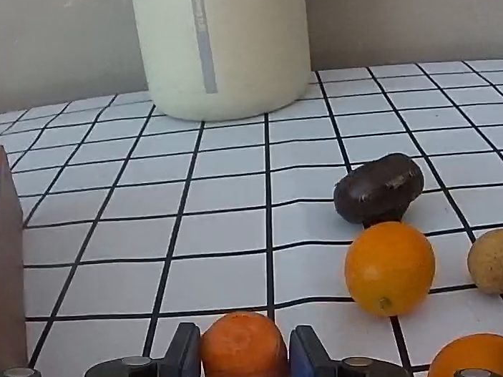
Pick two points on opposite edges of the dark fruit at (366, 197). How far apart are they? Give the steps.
Physical size ≈ 4.3 cm
Edges: (335, 210), (423, 175)
Apparent size = √((423 − 335)² + (210 − 175)²) = 95 px
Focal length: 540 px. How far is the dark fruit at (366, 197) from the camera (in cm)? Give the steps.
Distance = focal length × physical size / apparent size = 540 × 4.3 / 95 = 24.4 cm
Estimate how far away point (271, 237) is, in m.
0.249
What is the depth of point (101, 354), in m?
0.192
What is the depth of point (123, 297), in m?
0.222
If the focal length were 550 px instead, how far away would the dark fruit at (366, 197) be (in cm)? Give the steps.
Distance = focal length × physical size / apparent size = 550 × 4.3 / 95 = 24.9 cm
